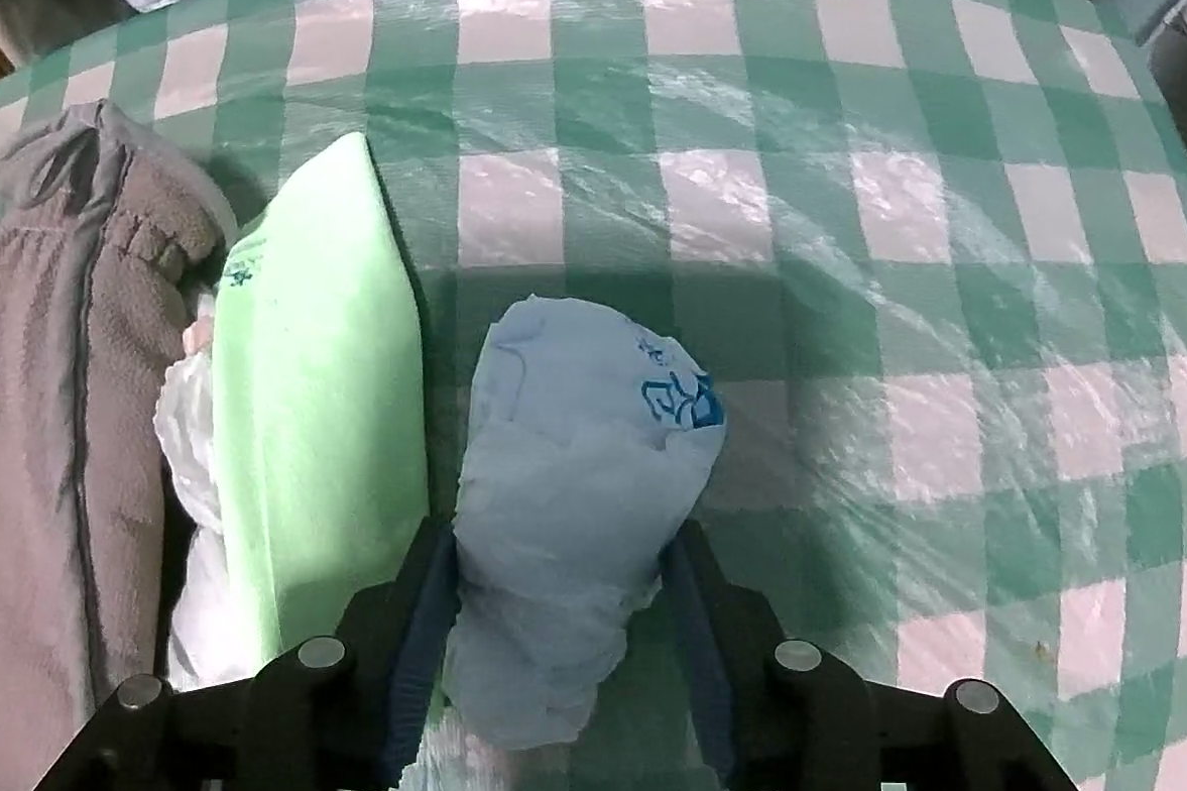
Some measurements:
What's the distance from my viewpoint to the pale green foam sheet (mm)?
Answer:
128 millimetres
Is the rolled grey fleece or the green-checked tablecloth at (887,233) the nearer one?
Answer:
the rolled grey fleece
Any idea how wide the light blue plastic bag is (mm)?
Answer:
41 millimetres
